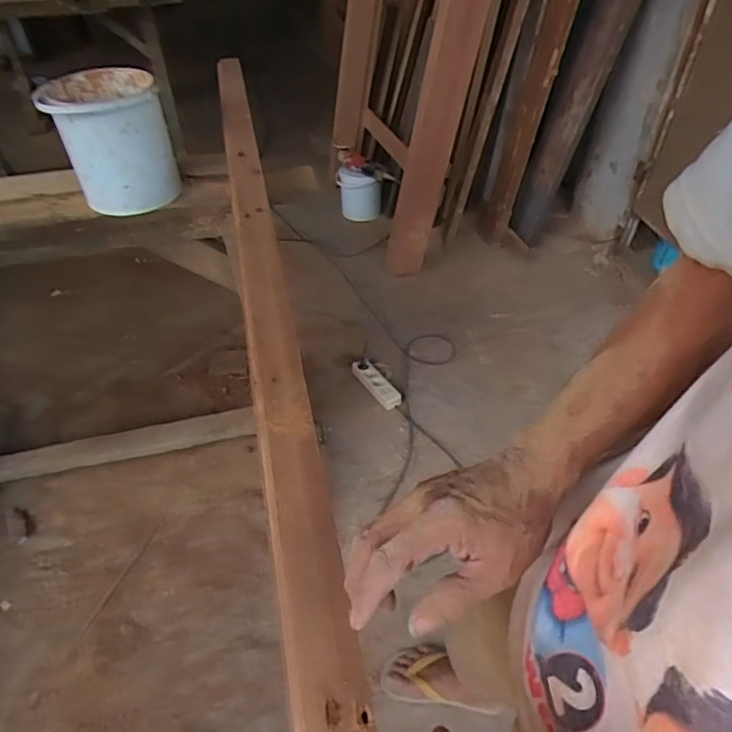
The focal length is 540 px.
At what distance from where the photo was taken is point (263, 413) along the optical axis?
51.2 cm

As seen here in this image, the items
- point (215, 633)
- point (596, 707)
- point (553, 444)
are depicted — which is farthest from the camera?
point (215, 633)

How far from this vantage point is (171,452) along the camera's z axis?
1.513 meters

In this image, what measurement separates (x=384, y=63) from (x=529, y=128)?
2.482 ft

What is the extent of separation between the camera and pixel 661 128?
65.52 inches

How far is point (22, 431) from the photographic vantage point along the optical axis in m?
1.575

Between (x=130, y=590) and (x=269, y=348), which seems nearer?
(x=269, y=348)

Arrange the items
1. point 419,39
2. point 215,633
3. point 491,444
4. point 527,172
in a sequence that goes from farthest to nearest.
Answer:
point 419,39 > point 527,172 > point 491,444 > point 215,633

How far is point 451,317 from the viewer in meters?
1.928

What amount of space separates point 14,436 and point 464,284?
61.17 inches

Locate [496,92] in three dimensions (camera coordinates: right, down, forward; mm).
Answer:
(451, -949, 1884)

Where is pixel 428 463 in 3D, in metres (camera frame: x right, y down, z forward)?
(0.172, 0.270, 1.505)

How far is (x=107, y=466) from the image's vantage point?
1482 mm

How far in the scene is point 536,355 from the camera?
1777 mm

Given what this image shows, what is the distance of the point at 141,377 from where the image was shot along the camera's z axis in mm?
1842

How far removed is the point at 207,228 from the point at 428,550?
892 millimetres

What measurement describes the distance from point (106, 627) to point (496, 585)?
120.2 cm

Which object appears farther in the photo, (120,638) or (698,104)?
(698,104)

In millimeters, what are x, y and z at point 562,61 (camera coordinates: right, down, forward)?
(622, -964, 1720)

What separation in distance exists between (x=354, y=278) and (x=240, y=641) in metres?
1.307

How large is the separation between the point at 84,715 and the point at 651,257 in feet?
6.948

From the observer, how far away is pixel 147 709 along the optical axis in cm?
109.6

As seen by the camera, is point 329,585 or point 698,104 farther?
point 698,104
